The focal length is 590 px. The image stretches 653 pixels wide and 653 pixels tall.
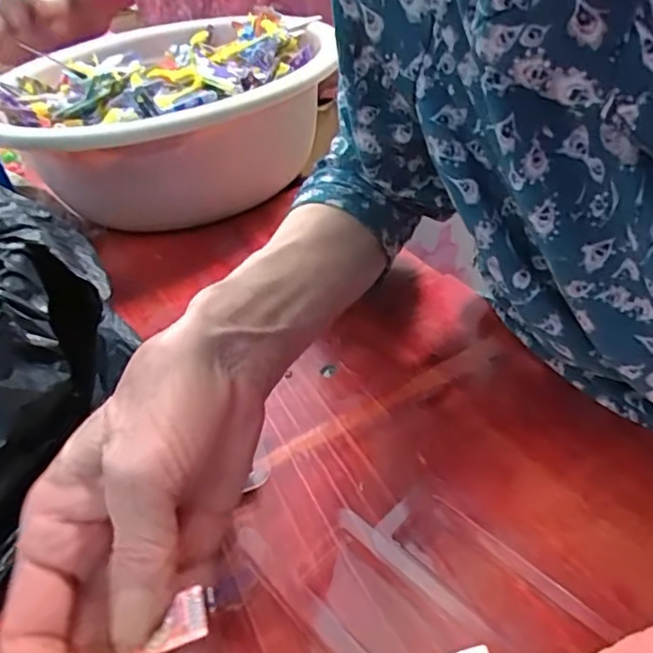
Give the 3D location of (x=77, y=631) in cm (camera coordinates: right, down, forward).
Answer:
(-8.3, 10.1, 20.3)

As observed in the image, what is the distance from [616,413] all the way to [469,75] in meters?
0.191

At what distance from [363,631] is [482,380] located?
0.154 meters

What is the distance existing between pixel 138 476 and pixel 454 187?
6.78 inches

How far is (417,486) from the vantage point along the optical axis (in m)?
0.284

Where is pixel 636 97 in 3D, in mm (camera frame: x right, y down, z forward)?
(94, -69, 170)

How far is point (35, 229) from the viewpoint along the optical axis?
1.075 ft

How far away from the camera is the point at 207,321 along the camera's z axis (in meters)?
0.223

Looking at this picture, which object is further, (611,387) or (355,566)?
(611,387)

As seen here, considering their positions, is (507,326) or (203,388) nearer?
(203,388)

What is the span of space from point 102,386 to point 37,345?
37 mm

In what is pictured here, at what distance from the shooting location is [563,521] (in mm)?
262

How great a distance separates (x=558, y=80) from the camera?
170mm

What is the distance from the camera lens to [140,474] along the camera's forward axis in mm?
191

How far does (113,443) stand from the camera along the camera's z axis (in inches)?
7.74

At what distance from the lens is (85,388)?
29.7cm

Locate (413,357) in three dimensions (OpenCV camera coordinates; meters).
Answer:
(0.053, 0.019, 0.357)

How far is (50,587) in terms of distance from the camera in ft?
0.649

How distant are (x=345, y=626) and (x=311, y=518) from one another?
0.174ft

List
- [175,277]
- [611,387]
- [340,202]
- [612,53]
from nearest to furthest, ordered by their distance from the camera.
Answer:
[612,53] → [611,387] → [340,202] → [175,277]

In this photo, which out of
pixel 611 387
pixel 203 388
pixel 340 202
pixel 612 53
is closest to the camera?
pixel 612 53

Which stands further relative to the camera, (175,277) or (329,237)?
(175,277)

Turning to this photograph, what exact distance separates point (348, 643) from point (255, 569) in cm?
5.3
